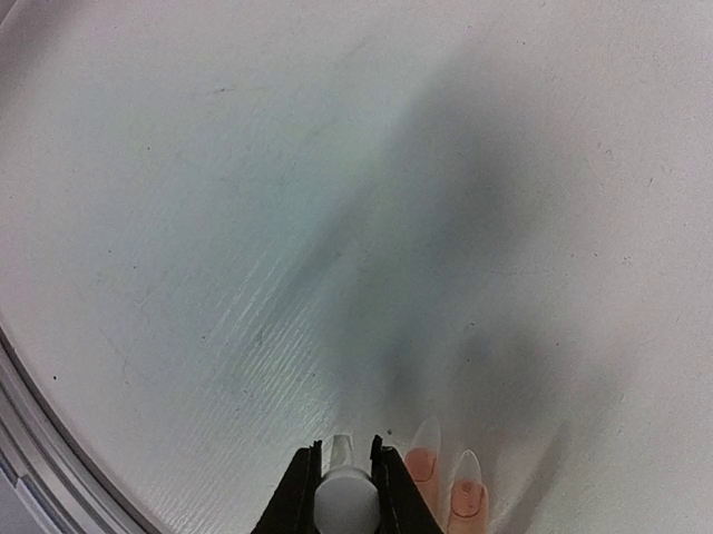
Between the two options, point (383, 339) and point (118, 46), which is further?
point (118, 46)

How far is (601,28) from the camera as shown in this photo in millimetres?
129

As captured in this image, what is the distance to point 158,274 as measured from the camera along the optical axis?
0.162 m

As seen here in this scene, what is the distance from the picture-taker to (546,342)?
0.429 ft

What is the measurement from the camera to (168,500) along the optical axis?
15.8 cm

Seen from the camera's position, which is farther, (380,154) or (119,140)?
(119,140)

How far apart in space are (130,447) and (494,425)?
0.577ft

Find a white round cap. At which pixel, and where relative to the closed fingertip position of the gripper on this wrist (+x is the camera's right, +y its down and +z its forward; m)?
[343, 497], offset (-0.003, -0.003, -0.024)

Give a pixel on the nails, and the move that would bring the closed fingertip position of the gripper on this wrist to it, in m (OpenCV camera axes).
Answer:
(427, 436), offset (0.028, 0.014, 0.043)

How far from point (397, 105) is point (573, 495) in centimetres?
18.1

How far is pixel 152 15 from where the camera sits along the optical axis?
175mm

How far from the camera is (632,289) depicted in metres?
0.125

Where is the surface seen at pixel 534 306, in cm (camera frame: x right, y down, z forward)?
(7.0, 1.4, 13.2)

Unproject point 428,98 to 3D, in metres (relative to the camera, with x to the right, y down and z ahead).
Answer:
(0.032, -0.069, 0.143)

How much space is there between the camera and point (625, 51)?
12.6 centimetres

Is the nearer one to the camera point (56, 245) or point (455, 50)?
point (455, 50)

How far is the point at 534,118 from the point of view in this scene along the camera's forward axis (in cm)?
13.5

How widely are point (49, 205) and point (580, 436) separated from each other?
0.300m

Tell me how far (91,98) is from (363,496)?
0.798ft
